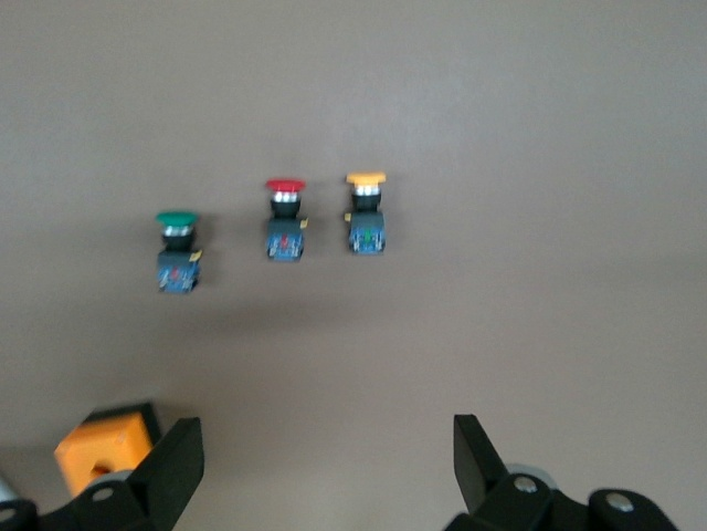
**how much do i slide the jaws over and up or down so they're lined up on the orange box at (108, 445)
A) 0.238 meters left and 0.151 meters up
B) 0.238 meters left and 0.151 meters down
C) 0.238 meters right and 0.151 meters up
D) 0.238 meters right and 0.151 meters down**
B

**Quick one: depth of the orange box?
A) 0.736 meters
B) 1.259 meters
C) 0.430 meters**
C

